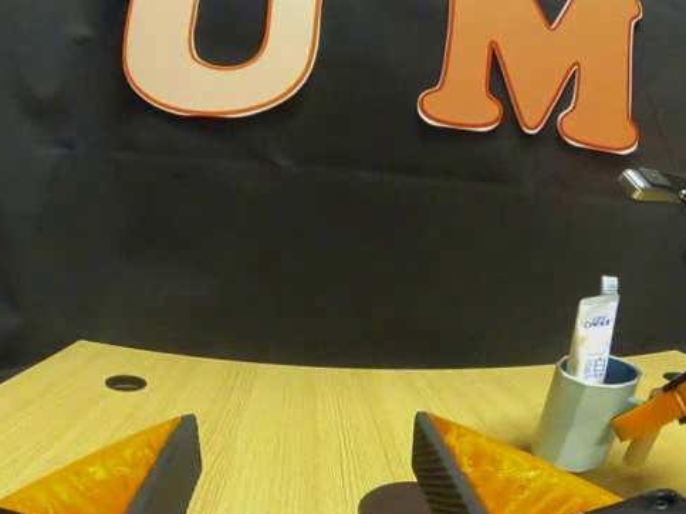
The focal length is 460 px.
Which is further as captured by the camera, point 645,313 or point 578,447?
point 645,313

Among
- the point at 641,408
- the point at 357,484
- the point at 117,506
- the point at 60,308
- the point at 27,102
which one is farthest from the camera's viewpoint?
the point at 60,308

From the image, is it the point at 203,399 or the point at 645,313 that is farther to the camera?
the point at 645,313

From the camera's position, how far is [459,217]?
0.657 m

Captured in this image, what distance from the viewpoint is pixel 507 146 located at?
2.074 ft

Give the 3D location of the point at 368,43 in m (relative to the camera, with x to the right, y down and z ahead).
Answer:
(0.042, -0.346, 0.586)

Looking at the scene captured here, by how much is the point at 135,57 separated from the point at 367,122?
1.213 feet

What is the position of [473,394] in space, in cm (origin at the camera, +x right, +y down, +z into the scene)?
(19.5, 23.1, 62.7)

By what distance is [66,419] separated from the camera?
16.55 inches

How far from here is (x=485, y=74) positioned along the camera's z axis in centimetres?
60.2

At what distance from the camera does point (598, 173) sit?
0.648 m

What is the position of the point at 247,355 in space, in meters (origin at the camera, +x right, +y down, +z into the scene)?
(-0.149, 0.181, 0.699)

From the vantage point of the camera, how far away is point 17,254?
0.573m

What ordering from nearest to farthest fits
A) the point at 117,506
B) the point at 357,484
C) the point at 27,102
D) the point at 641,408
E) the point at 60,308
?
the point at 117,506
the point at 641,408
the point at 357,484
the point at 27,102
the point at 60,308

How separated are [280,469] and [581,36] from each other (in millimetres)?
805

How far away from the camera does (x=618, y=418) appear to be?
0.328 meters

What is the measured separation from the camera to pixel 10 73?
0.493 meters

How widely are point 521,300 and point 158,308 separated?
1.907ft

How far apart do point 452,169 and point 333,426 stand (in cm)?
42.9

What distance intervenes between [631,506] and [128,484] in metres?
0.122

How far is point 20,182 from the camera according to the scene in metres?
0.553

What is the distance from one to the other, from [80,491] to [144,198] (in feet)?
2.014

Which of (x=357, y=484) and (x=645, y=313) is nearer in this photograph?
(x=357, y=484)
